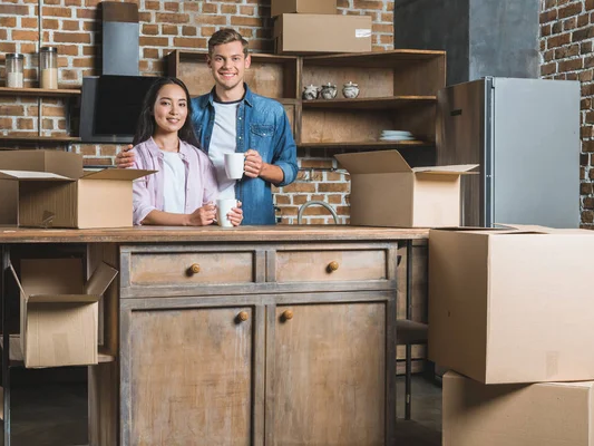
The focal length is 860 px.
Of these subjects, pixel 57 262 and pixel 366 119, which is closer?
pixel 57 262

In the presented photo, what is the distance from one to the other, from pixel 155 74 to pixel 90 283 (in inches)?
109

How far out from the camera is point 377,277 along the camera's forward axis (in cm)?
292

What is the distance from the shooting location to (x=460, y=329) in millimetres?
2744

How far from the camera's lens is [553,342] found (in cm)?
266

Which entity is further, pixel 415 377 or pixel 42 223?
pixel 415 377

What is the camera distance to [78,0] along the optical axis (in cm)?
513

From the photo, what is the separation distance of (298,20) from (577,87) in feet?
5.57

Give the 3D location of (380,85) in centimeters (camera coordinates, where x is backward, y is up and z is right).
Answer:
(-575, 92, 56)

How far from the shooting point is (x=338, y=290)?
2.86 meters

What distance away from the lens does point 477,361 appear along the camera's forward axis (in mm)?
2649

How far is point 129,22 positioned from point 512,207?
2.44 metres

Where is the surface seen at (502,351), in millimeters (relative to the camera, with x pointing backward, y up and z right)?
(-2621, -392, 624)

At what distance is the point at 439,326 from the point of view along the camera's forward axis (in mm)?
2884

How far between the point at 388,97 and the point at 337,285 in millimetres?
2581

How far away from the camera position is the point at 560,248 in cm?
265

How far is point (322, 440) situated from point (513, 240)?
2.99ft

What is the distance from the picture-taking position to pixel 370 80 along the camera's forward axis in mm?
5731

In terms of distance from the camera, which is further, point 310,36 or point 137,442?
point 310,36

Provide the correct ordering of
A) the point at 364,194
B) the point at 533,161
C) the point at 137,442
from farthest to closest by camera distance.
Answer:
the point at 533,161
the point at 364,194
the point at 137,442

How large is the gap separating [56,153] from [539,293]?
2118 mm

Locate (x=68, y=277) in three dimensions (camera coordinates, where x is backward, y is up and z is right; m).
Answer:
(-3.04, -0.19, -0.81)

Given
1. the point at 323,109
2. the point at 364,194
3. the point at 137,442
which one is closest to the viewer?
the point at 137,442
